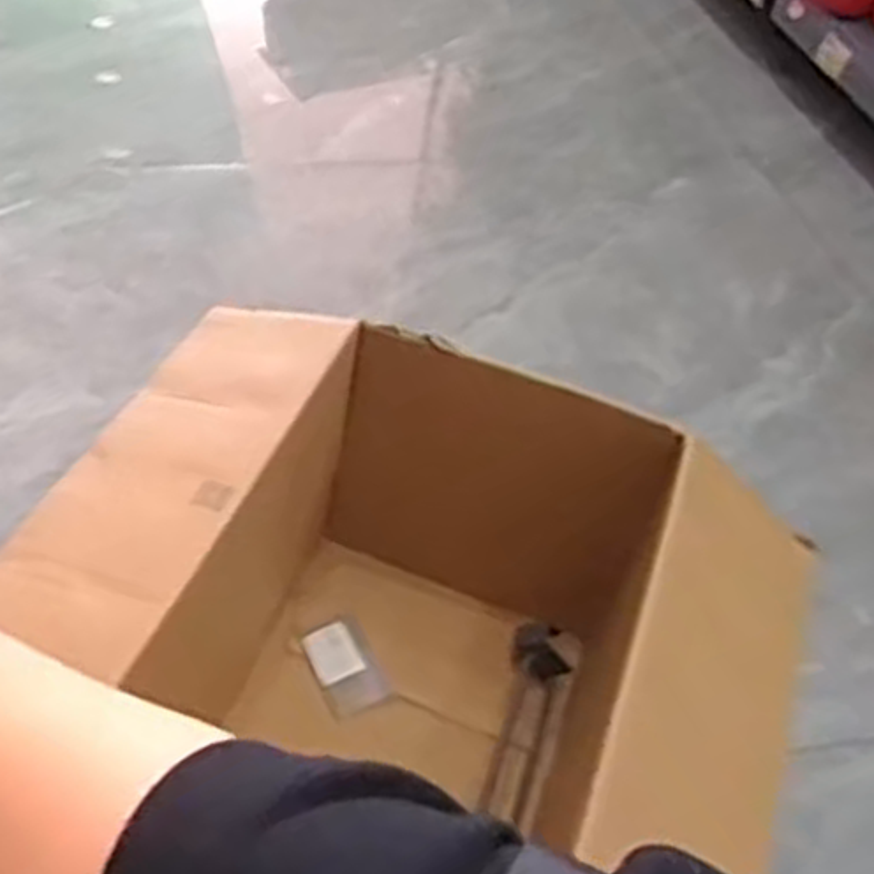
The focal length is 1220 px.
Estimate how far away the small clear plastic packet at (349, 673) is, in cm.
86.9
